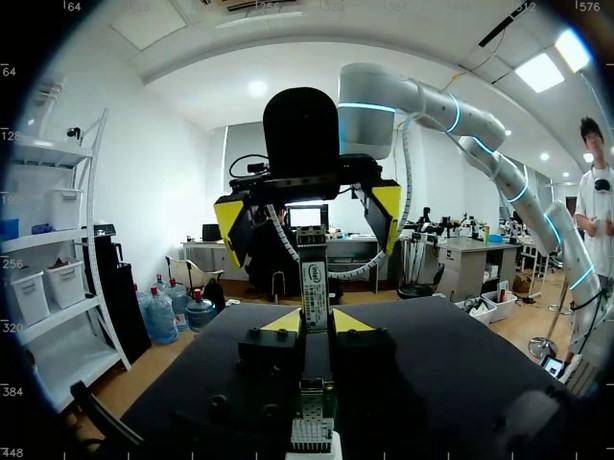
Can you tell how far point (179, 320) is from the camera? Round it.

around 1.4 meters

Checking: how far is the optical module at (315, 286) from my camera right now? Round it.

around 0.1 meters

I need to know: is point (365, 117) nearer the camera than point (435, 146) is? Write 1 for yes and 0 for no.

1

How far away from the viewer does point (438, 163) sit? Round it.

around 2.7 meters

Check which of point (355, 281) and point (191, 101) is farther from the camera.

point (355, 281)

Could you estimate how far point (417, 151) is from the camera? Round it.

around 2.7 meters

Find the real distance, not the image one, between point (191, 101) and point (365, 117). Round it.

around 2.7 meters

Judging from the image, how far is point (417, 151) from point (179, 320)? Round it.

around 3.8 meters

